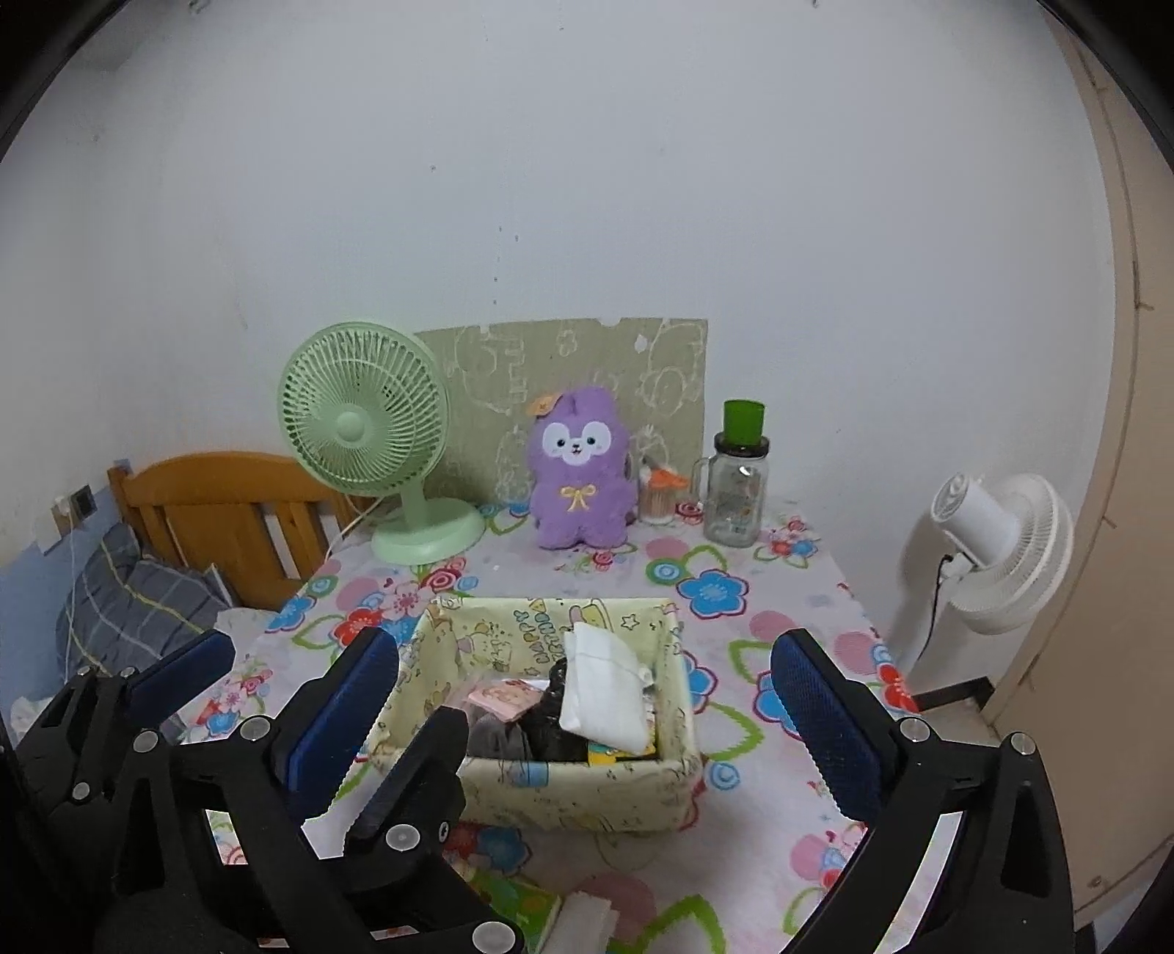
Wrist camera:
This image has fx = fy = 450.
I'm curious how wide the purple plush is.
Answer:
about 12.5 centimetres
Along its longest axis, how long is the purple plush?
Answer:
about 22.0 centimetres
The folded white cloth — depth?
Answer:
about 28.2 centimetres
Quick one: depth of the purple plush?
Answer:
about 57.2 centimetres
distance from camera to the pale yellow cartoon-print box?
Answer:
about 21.6 centimetres
